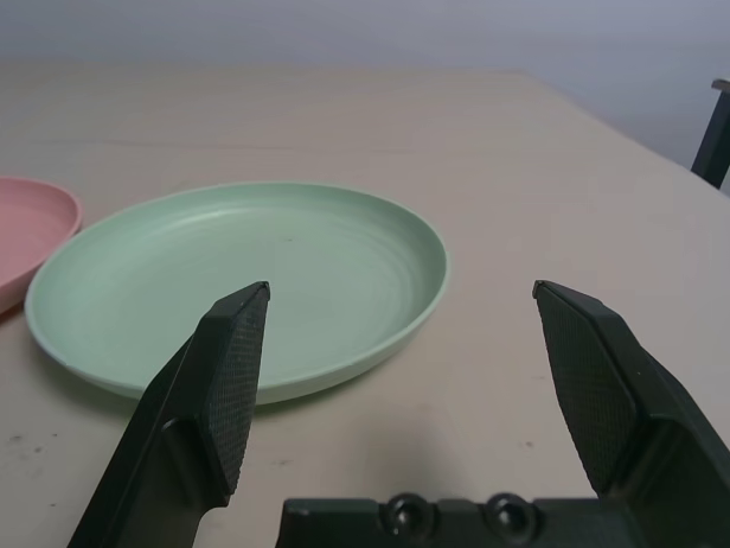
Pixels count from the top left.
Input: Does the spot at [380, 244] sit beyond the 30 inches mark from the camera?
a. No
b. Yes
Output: a
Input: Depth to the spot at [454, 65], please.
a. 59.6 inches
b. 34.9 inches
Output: b
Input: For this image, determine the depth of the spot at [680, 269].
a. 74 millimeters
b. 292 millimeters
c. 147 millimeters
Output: b
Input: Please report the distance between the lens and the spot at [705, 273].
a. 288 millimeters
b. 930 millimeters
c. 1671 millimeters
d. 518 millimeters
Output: a
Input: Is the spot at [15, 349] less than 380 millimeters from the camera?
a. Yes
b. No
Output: a
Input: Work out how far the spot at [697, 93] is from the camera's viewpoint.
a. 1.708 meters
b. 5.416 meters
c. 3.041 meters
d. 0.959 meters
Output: d
